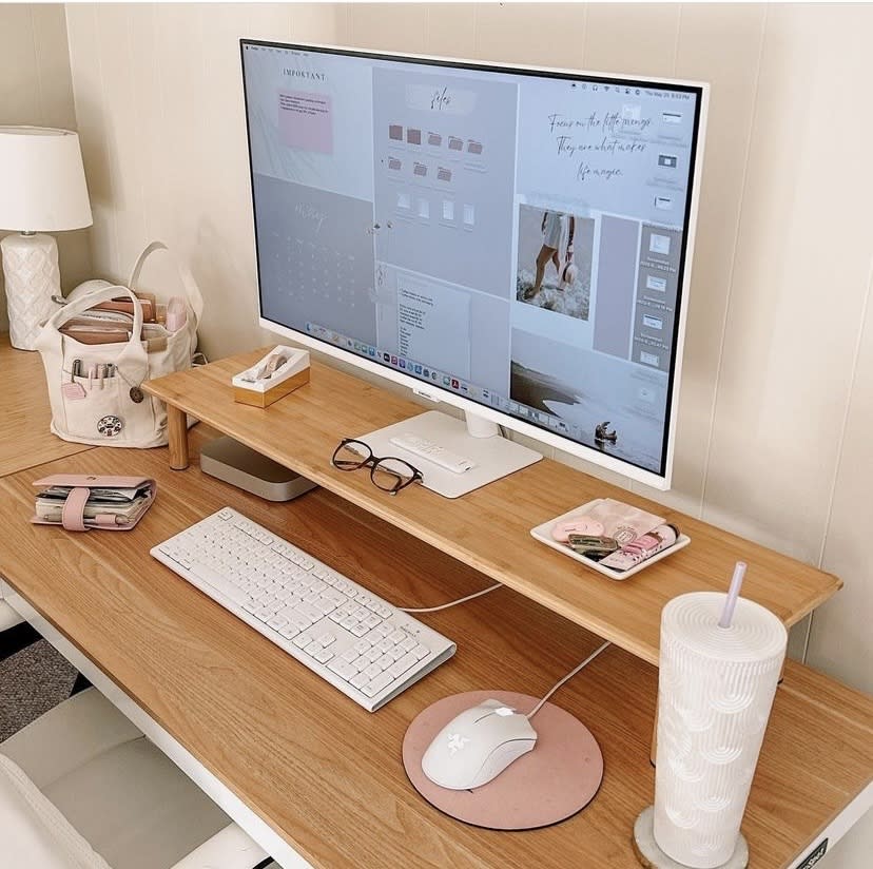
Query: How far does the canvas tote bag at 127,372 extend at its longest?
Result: 1ft
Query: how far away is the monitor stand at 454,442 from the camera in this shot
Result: 7ft
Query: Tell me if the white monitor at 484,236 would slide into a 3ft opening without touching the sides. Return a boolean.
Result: true
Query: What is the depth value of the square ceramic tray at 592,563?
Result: 6ft
